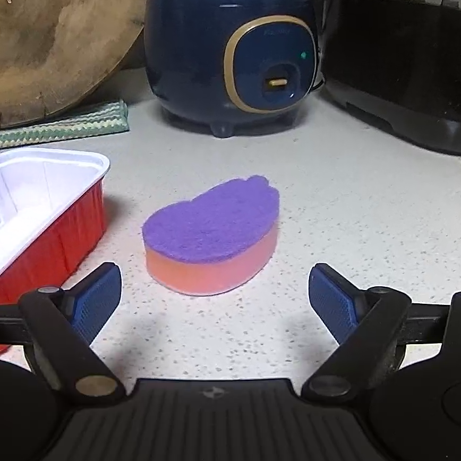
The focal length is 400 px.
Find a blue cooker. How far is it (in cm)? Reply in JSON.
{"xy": [230, 43], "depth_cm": 39.4}
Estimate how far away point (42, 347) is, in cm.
6.7
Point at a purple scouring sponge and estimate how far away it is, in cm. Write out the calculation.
Pixel: (206, 244)
Endpoints: (147, 268), (278, 215)
Size in the image = sqrt((278 - 147)^2 + (268 - 215)^2) = 141 px
Actual size ≈ 9.3 cm
Distance = focal length * actual size / size in the image = 400 * 9.3 / 141 = 26.4 cm
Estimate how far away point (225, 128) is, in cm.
46.6
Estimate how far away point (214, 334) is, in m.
0.212
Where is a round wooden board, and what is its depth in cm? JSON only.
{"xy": [26, 14], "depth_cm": 47.4}
